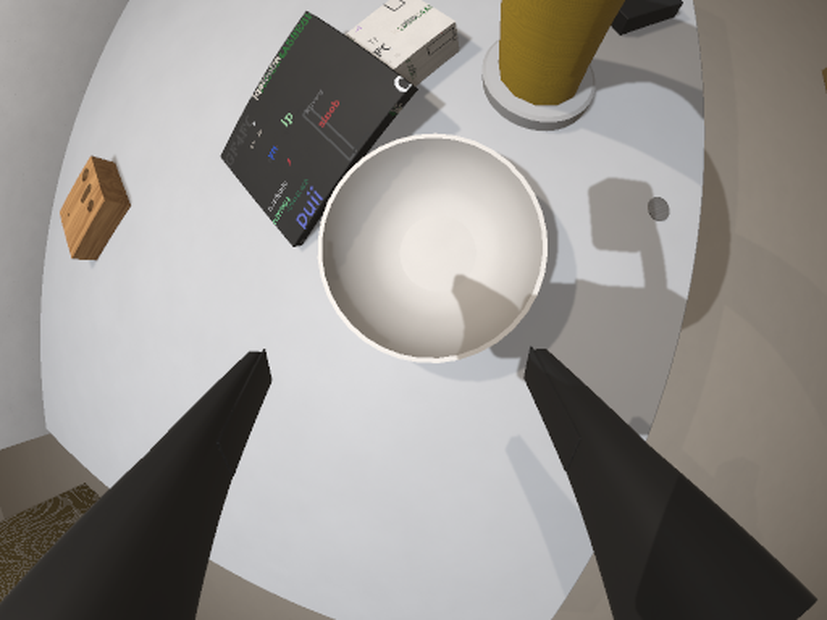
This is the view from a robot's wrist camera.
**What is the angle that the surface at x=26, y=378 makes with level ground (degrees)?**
approximately 90 degrees

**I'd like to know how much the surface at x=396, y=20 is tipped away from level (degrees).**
approximately 0 degrees

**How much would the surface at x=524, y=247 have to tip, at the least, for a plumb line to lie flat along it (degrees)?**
approximately 28 degrees

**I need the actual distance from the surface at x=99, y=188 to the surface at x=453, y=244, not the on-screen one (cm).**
approximately 38.7 centimeters

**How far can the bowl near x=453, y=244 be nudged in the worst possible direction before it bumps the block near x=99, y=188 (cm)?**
approximately 28.5 centimeters

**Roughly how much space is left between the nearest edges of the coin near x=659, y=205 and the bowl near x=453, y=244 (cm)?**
approximately 11.0 centimeters

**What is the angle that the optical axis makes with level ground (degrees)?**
approximately 79 degrees

